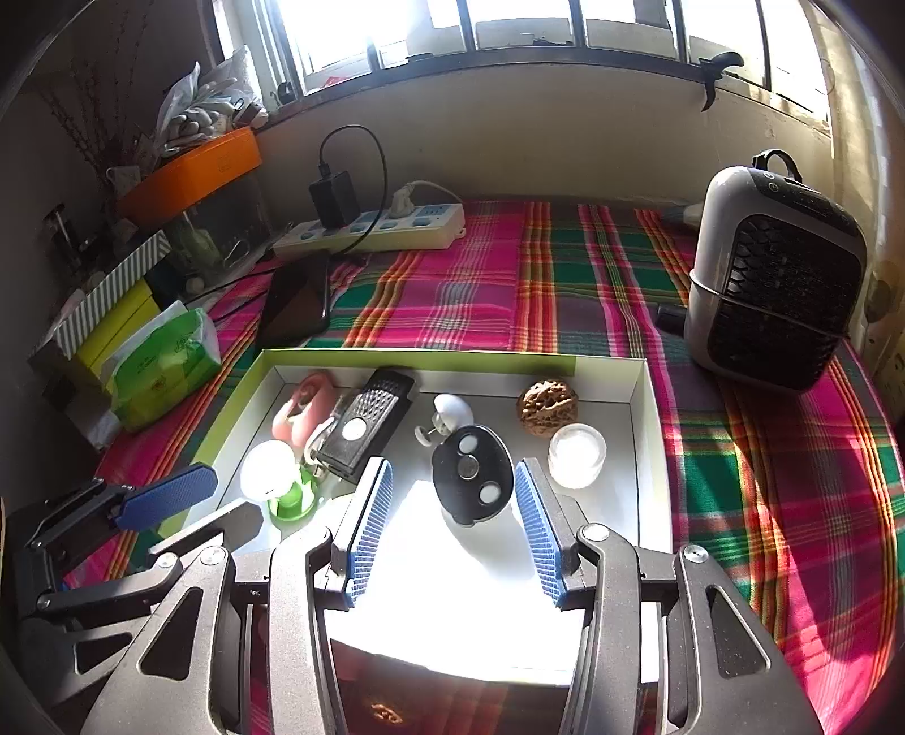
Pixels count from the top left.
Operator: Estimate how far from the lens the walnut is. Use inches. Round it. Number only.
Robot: 6
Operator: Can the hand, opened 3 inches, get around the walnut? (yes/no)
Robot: yes
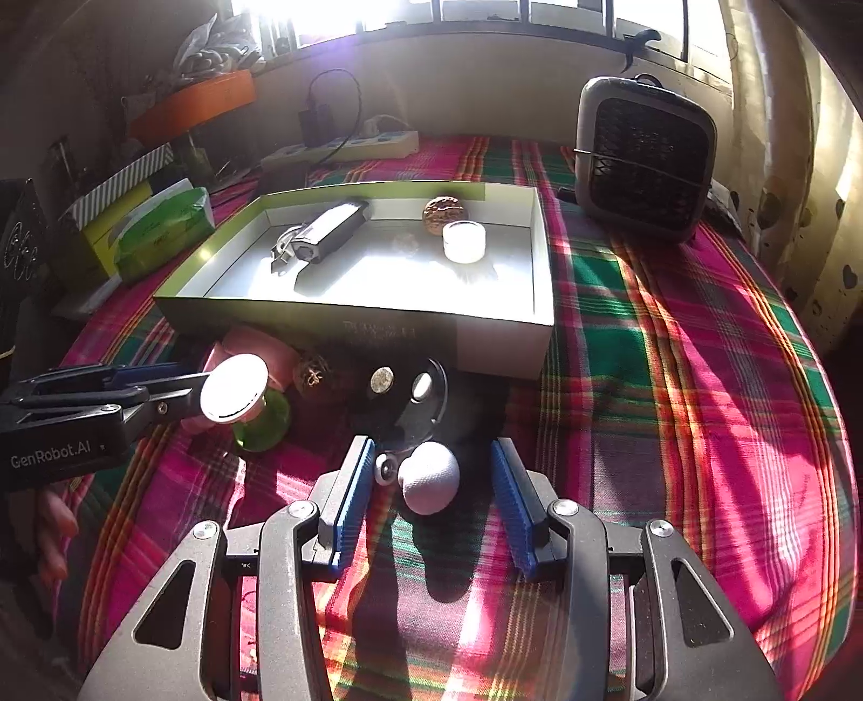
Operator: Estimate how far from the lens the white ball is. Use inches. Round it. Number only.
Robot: 4
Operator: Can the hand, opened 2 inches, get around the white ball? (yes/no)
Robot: yes
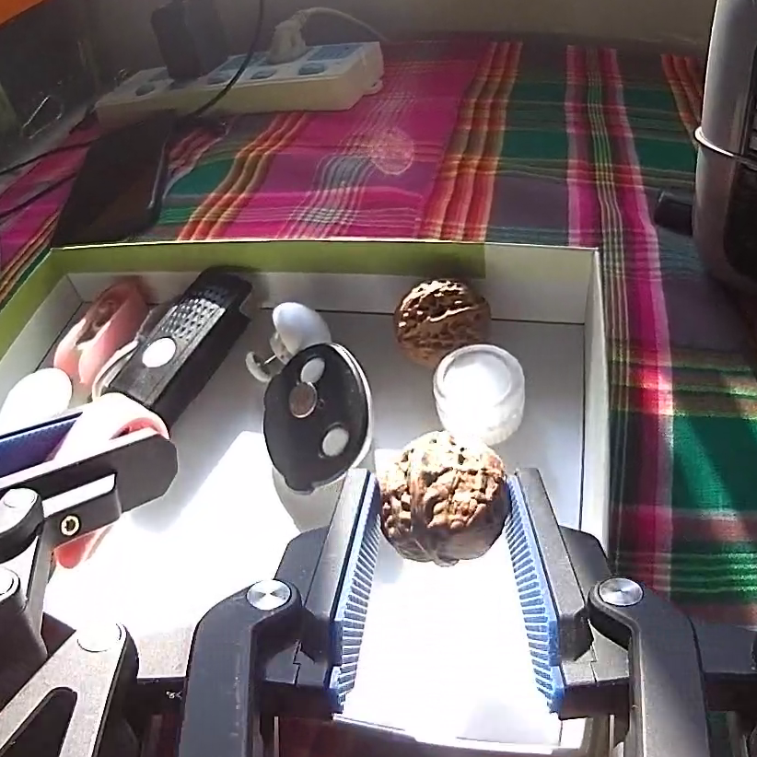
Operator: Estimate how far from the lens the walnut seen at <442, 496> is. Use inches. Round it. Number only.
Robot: 4
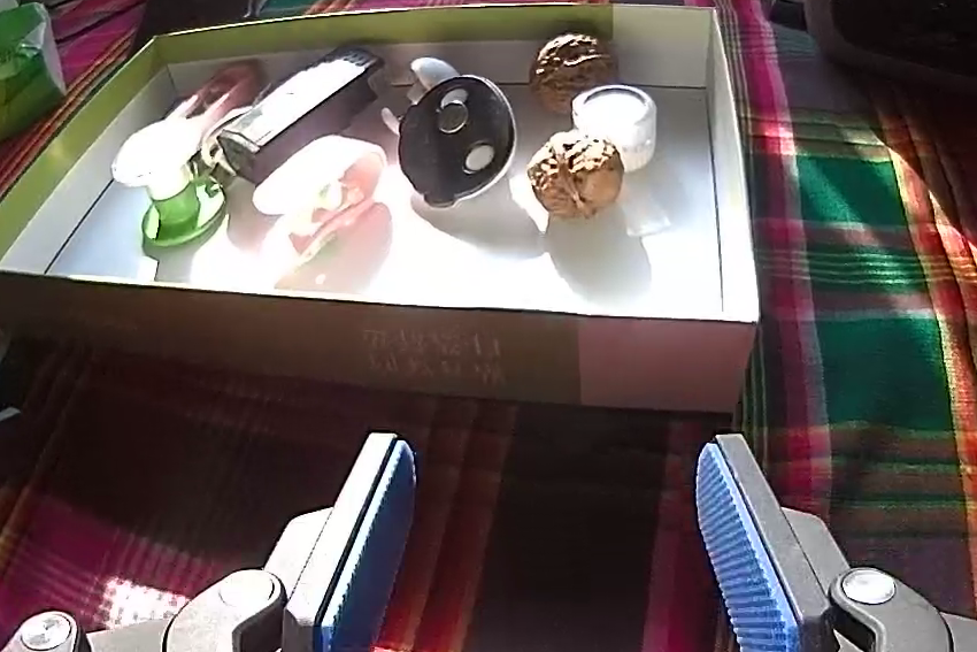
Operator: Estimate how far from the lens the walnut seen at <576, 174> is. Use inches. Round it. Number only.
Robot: 8
